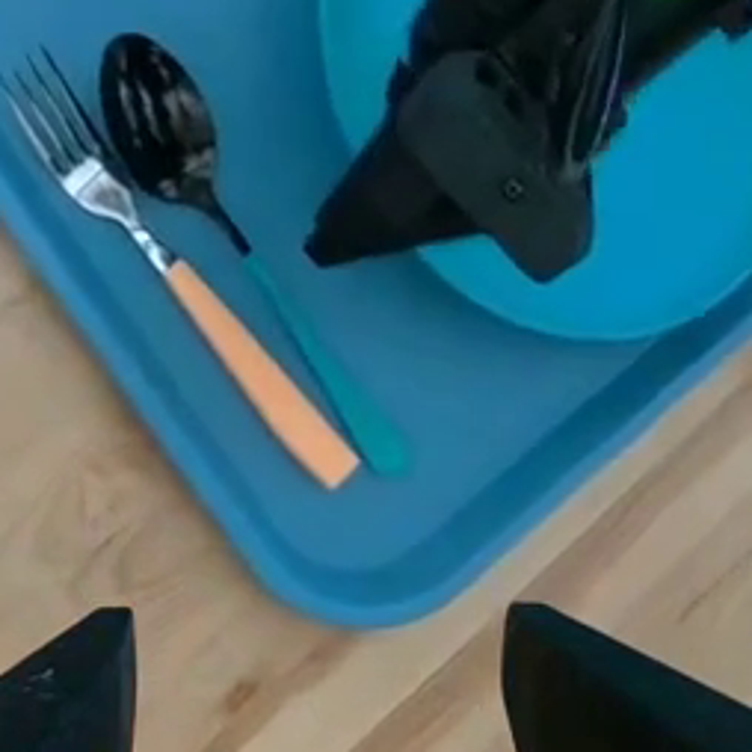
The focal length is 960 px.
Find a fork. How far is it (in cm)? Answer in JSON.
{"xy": [57, 125], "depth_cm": 36.2}
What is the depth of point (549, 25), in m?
0.255
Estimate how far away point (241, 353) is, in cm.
38.4
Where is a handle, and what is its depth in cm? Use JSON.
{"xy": [279, 401], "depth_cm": 38.9}
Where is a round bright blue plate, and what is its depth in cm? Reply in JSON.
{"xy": [709, 164], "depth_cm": 44.7}
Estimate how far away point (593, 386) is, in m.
0.445
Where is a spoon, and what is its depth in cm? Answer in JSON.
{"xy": [161, 128], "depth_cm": 36.4}
